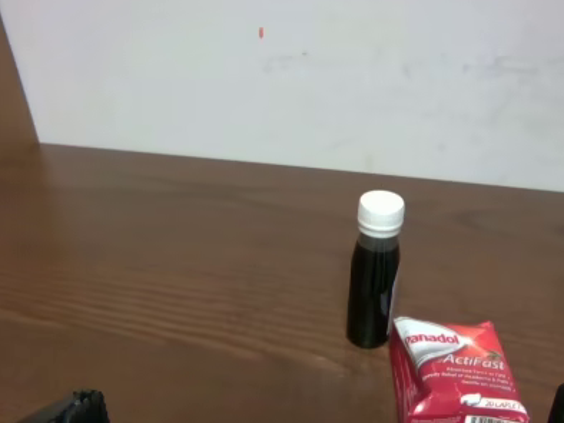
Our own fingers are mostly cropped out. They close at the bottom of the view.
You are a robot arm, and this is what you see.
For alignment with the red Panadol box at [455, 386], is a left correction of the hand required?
No
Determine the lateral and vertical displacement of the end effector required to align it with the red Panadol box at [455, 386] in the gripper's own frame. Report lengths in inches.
3.1 inches to the right and 4.6 inches down
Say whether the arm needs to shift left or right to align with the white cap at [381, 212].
Right
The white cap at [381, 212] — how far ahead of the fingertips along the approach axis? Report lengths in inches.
~8.1 inches
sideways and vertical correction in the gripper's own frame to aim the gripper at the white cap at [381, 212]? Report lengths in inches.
1.6 inches to the right and 1.5 inches down
